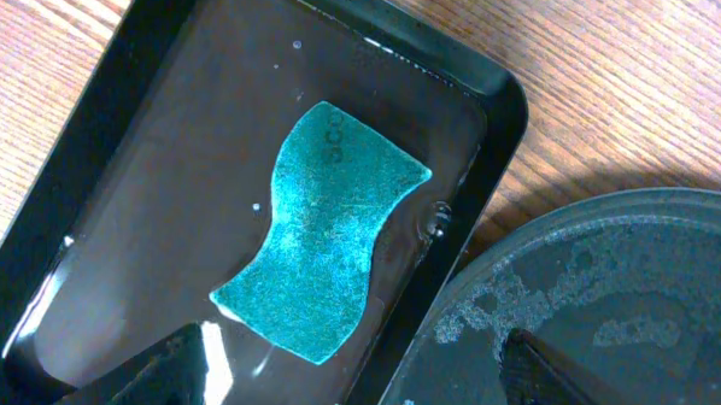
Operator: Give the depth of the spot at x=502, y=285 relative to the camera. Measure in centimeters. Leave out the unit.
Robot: 23
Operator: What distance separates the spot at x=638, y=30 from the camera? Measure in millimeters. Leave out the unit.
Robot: 243
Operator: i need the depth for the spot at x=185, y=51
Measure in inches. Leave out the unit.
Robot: 8
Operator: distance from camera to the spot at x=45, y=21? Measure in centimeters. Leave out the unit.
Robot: 21
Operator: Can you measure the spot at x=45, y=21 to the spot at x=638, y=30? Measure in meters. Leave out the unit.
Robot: 0.35
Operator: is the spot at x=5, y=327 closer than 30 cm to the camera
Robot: Yep.
